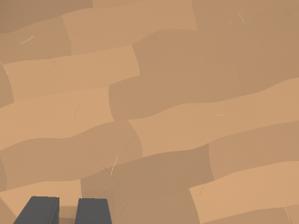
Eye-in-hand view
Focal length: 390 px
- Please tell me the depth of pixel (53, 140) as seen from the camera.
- That's 274 mm.
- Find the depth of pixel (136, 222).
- Pixel (136, 222) sits about 277 mm away.
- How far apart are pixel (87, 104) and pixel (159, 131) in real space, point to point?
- Roughly 55 mm.
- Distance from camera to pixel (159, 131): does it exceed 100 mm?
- Yes
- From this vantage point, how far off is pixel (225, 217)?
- Pixel (225, 217) sits about 287 mm away.
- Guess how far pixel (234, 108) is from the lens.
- It's roughly 298 mm from the lens.
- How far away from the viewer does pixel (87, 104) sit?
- It's roughly 280 mm from the lens.
